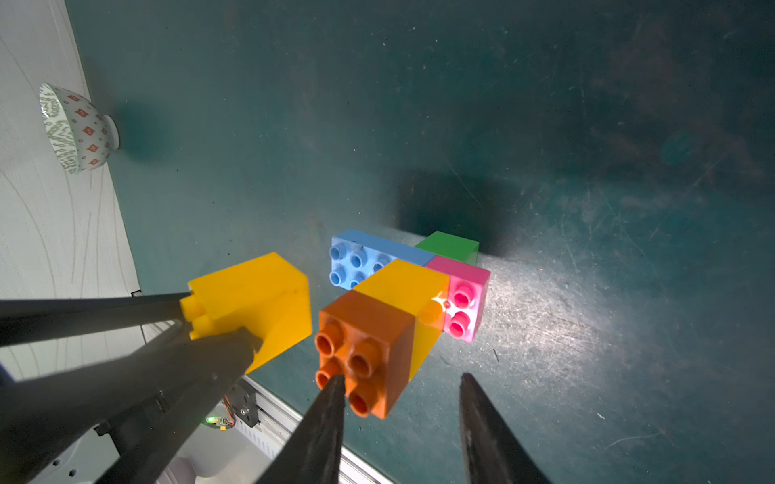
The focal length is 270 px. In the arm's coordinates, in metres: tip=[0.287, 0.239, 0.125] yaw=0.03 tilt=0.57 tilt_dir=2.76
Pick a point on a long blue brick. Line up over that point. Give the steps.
Long blue brick: pixel (361, 253)
Going straight down, the gripper lands at: (393, 393)
Offset right in the image ≈ -0.056 m
Offset up in the image ≈ 0.025 m
Image right, in the arm's axes = (cos(yaw), sin(yaw)) = (cos(0.03), sin(0.03)) = (1.000, 0.030)
Image up, in the arm's axes = (-sin(yaw), cos(yaw)) = (-0.030, 1.000)
Move = offset right × image right + offset up × image up = -0.056 × (1.000, 0.030) + 0.025 × (-0.030, 1.000) = (-0.057, 0.023) m
Target = tip + move = (0.287, 0.239) + (-0.057, 0.023) = (0.230, 0.262) m
Distance to move = √((-0.057)² + 0.023²) = 0.061 m
Lined up before moving (within 0.02 m)? 0.061 ≥ 0.02, so no
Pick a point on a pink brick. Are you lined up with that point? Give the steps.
Pink brick: pixel (469, 279)
Going straight down, the gripper lands at: (393, 393)
Offset right in the image ≈ 0.009 m
Offset up in the image ≈ 0.022 m
Image right, in the arm's axes = (cos(yaw), sin(yaw)) = (cos(0.03), sin(0.03)) = (1.000, 0.030)
Image up, in the arm's axes = (-sin(yaw), cos(yaw)) = (-0.030, 1.000)
Move = offset right × image right + offset up × image up = 0.009 × (1.000, 0.030) + 0.022 × (-0.030, 1.000) = (0.008, 0.022) m
Target = tip + move = (0.287, 0.239) + (0.008, 0.022) = (0.295, 0.261) m
Distance to move = √(0.008² + 0.022²) = 0.023 m
Lined up (within 0.02 m)? 0.023 ≥ 0.02, so no
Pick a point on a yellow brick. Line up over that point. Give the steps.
Yellow brick: pixel (254, 295)
Going straight down, the gripper lands at: (393, 393)
Offset right in the image ≈ -0.059 m
Offset up in the image ≈ 0.025 m
Image right, in the arm's axes = (cos(yaw), sin(yaw)) = (cos(0.03), sin(0.03)) = (1.000, 0.030)
Image up, in the arm's axes = (-sin(yaw), cos(yaw)) = (-0.030, 1.000)
Move = offset right × image right + offset up × image up = -0.059 × (1.000, 0.030) + 0.025 × (-0.030, 1.000) = (-0.060, 0.023) m
Target = tip + move = (0.287, 0.239) + (-0.060, 0.023) = (0.227, 0.262) m
Distance to move = √((-0.060)² + 0.023²) = 0.064 m
Lined up before moving (within 0.02 m)? 0.064 ≥ 0.02, so no
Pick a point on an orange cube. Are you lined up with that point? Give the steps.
Orange cube: pixel (364, 338)
Going straight down, the gripper lands at: (393, 393)
Offset right in the image ≈ -0.010 m
Offset up in the image ≈ 0.019 m
Image right, in the arm's axes = (cos(yaw), sin(yaw)) = (cos(0.03), sin(0.03)) = (1.000, 0.030)
Image up, in the arm's axes = (-sin(yaw), cos(yaw)) = (-0.030, 1.000)
Move = offset right × image right + offset up × image up = -0.010 × (1.000, 0.030) + 0.019 × (-0.030, 1.000) = (-0.011, 0.019) m
Target = tip + move = (0.287, 0.239) + (-0.011, 0.019) = (0.276, 0.258) m
Distance to move = √((-0.011)² + 0.019²) = 0.022 m
Lined up (within 0.02 m)? 0.022 ≥ 0.02, so no
